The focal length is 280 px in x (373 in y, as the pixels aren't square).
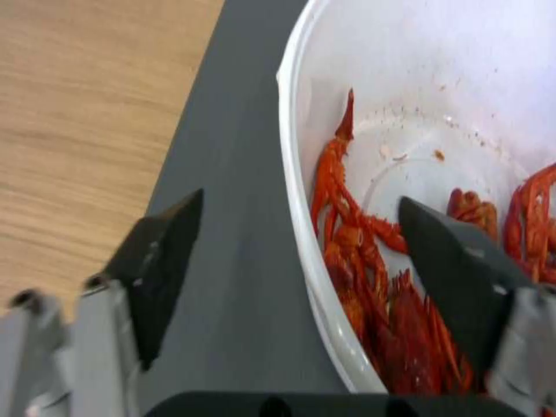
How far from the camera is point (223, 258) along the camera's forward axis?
0.183 metres

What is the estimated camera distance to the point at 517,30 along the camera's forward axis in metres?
0.178

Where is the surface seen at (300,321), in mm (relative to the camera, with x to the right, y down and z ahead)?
(15, 50, 170)

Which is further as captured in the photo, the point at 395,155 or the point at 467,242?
the point at 395,155

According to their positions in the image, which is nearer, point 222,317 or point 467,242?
point 467,242

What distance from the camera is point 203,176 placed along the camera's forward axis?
0.205m

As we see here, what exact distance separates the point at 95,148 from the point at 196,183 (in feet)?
0.283

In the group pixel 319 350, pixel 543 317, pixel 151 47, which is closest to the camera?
pixel 543 317

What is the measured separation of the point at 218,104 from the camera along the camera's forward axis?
0.232 m

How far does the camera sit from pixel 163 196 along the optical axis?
0.654 ft

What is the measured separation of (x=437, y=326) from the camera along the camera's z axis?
152 millimetres

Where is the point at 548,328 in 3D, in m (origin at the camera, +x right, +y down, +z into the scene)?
(0.068, 0.022, 0.069)

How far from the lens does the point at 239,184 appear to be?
0.667ft

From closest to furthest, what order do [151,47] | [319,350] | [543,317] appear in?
[543,317] → [319,350] → [151,47]

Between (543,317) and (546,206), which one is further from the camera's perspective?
(546,206)

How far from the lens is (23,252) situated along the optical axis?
7.31 inches

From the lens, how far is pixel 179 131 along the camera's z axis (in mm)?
221

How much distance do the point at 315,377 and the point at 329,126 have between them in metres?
0.120

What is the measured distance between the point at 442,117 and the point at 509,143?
0.048 meters

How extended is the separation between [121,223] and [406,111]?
21.9 cm

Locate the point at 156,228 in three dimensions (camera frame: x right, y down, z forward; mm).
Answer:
(-41, 4, 98)

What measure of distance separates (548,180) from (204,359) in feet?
0.793

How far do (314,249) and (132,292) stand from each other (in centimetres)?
5.6
